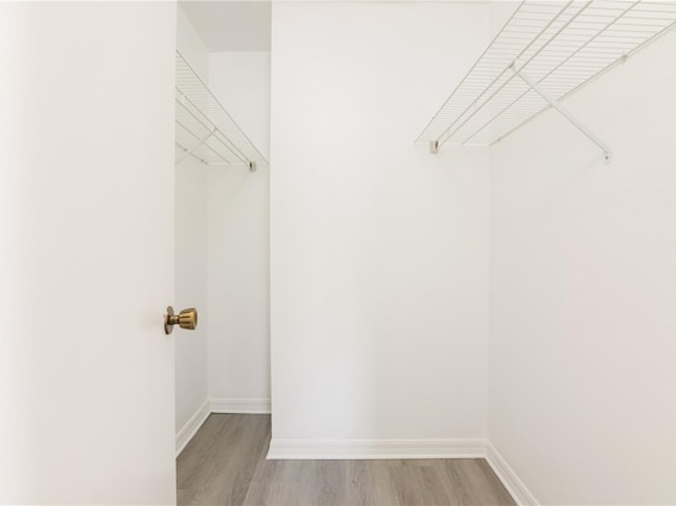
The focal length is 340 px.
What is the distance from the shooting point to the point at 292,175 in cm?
189

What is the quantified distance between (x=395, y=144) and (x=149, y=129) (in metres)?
1.45

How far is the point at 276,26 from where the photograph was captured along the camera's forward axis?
73.6 inches

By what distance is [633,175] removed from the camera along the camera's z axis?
99 centimetres

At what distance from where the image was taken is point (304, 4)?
188 centimetres

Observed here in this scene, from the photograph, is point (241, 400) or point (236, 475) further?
point (241, 400)

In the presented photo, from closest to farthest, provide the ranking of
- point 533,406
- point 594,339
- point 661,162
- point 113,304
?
point 113,304 < point 661,162 < point 594,339 < point 533,406

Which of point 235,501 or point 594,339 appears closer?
point 594,339

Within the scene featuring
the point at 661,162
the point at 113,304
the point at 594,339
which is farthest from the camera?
the point at 594,339

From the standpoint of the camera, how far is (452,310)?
1.91 meters

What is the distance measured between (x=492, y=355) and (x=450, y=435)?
51 centimetres

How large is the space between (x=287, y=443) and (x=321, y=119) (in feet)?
5.89

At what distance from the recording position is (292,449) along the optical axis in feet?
6.18

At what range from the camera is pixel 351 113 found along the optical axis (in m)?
1.89

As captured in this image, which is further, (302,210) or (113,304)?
(302,210)

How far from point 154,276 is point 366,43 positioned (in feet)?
5.83

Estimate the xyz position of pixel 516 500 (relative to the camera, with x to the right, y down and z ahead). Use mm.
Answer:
(817, 1132, 1565)

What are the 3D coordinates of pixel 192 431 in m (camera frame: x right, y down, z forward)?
(-0.91, 1.12, 2.14)

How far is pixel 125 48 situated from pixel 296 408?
1.80 metres

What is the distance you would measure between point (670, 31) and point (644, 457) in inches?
45.2

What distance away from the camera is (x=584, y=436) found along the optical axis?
1171 mm

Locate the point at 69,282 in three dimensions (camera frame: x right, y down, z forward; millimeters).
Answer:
(-352, 39, 451)

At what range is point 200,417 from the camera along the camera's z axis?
228cm
